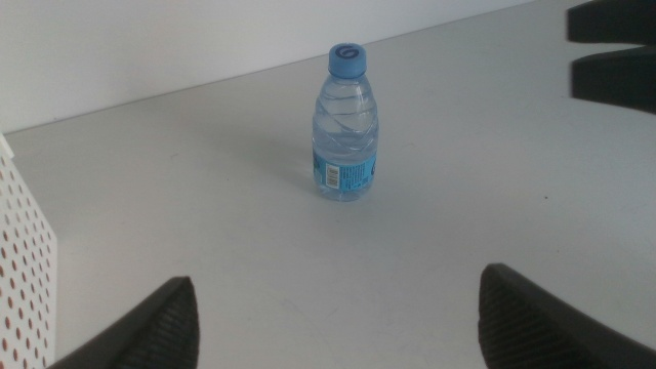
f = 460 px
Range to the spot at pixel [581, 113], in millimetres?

Estimated at 581 millimetres.

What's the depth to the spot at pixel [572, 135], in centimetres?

Maybe 55.2 centimetres.

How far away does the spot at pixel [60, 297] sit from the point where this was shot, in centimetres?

Depth: 40.9 centimetres.

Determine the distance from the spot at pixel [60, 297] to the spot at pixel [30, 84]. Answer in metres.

Somewhere around 0.265 metres.

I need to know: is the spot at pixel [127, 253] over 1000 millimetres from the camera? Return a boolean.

false

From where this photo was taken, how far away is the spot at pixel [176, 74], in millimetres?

The camera is 595 millimetres from the spot at pixel [176, 74].

